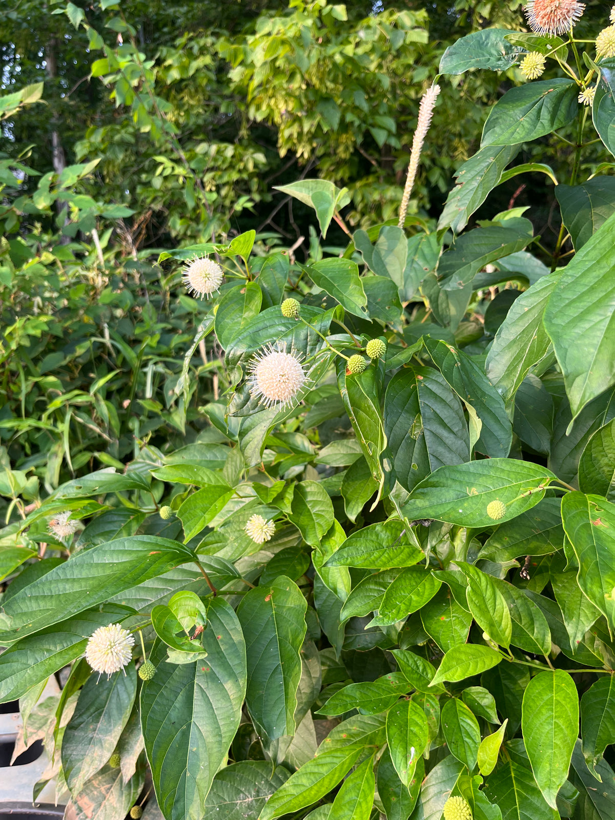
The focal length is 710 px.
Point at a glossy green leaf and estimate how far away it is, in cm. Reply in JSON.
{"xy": [273, 653], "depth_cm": 40.4}
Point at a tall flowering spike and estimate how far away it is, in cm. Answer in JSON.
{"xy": [417, 146], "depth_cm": 49.9}
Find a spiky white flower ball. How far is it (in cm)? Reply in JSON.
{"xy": [275, 375], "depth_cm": 39.2}
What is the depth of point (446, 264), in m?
0.505
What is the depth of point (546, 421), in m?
0.431
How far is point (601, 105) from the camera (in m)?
0.369
